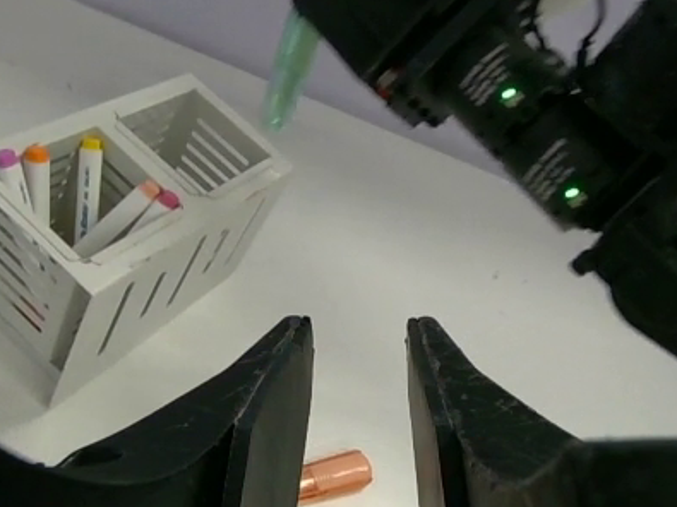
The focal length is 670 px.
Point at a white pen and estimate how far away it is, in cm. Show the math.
Position in the image: (91, 155)
Endpoints: (86, 234), (91, 138)
Size in pixels = sqrt((91 - 86)^2 + (234 - 138)^2) = 96 px
Actual size ≈ 6.0 cm
Distance from the camera = focal length * actual size / size in pixels = 670 * 6.0 / 96 = 41.9 cm
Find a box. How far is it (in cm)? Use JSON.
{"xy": [76, 312], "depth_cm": 35.7}
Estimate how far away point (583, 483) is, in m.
0.033
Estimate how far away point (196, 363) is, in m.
0.482
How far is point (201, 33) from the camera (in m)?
0.725
